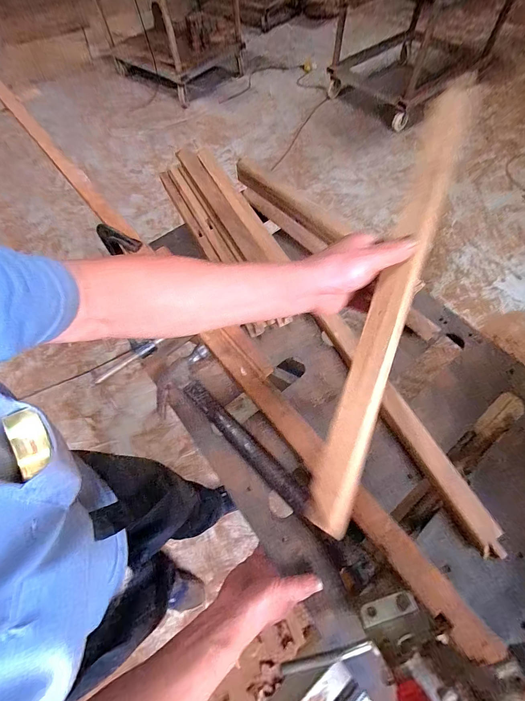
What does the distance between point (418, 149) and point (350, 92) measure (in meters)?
0.675

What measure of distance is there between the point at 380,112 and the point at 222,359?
223.2 centimetres

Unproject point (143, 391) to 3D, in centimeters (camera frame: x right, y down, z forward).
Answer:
(-55.7, 19.1, 140.5)

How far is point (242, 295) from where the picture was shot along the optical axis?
0.315 meters

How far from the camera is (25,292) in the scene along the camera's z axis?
9.40 inches

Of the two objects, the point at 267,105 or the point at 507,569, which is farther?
the point at 267,105

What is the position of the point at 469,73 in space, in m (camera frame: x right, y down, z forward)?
(1.271, -1.700, 1.837)

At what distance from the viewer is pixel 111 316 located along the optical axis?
1.013ft

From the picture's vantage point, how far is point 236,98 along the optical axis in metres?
2.077

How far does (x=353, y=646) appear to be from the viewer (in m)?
0.338

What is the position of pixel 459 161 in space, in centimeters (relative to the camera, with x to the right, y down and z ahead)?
(119.3, -114.0, 180.9)

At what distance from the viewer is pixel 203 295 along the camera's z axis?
1.025ft

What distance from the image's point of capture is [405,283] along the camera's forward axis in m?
0.315

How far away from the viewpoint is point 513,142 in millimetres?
1963

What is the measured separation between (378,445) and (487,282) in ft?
5.104

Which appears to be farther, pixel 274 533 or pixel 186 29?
pixel 186 29

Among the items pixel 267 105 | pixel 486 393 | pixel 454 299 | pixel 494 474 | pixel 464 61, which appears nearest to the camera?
pixel 494 474

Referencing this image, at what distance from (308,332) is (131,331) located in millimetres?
322

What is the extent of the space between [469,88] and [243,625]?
2885 millimetres

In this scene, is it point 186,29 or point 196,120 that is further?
point 196,120

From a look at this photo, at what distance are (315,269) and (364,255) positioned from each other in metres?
0.052

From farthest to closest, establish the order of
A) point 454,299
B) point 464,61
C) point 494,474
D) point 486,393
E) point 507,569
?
point 464,61, point 454,299, point 486,393, point 494,474, point 507,569

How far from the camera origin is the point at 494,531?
0.384 metres
